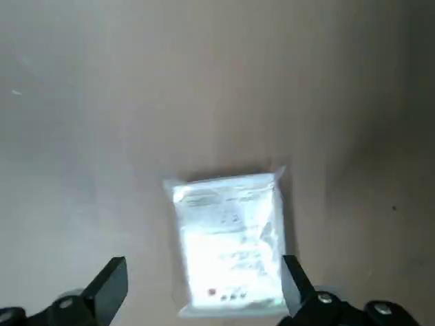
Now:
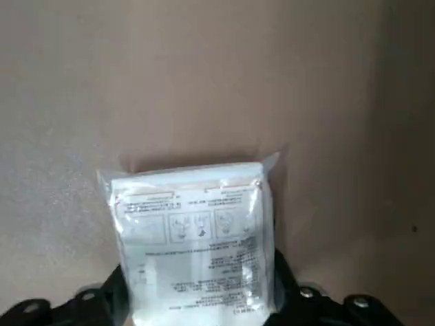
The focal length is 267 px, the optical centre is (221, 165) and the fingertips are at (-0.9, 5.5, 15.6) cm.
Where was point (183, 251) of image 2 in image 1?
[223, 231]
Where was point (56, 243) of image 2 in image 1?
[137, 237]
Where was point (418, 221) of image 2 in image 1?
[397, 202]
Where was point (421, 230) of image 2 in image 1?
[399, 209]
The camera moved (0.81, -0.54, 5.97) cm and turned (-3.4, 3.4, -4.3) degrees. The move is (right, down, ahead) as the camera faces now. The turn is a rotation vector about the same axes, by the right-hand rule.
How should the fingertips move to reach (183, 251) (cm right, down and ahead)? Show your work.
Same point in image 1: (223, 231)
Lens distortion: small
With the camera's turn undone = (223, 231) rotated by (3.4, -3.4, 4.3) degrees = (203, 214)
Parallax in y = 214 - 251 = -37 px
Pixels from centre = 214 - 165 = 49 px
Depth = (focal length × move down - pixels from centre × move ahead) / parallax = (267 × (-0.54) - 49 × 5.97) / (-37) = (-144.18 - 292.53) / (-37) = -436.71 / (-37) = 11.8 cm
Right of the camera = (x - centre x) × depth / focal length = (183 - 221) × 11.8 / 267 = -1.7 cm
Down from the camera = (y - centre y) × depth / focal length = (251 - 165) × 11.8 / 267 = 3.8 cm
Offset = (right, down, depth) - fingertips = (-1.7, 3.8, 11.8) - (-0.9, 5.5, 15.6) = (-0.8, -1.7, -3.8) cm
Would the fingertips close on that exact spot? no
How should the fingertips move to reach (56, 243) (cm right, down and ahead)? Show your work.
Same point in image 1: (137, 237)
Lens distortion: small
With the camera's turn undone = (137, 237) rotated by (3.4, -3.4, 4.3) degrees = (116, 214)
Parallax in x = 116 - 56 = 60 px
Pixels from centre = 116 - 221 = -105 px
Depth = (focal length × move right - pixels from centre × move ahead) / parallax = (267 × 0.81 - (-105) × 5.97) / 60 = (216.27 - (-626.85)) / 60 = 843.12 / 60 = 14.1 cm
Right of the camera = (x - centre x) × depth / focal length = (56 - 221) × 14.1 / 267 = -8.7 cm
Down from the camera = (y - centre y) × depth / focal length = (243 - 165) × 14.1 / 267 = 4.1 cm
Offset = (right, down, depth) - fingertips = (-8.7, 4.1, 14.1) - (-0.9, 5.5, 15.6) = (-7.8, -1.4, -1.5) cm
Would the fingertips close on that exact spot? no
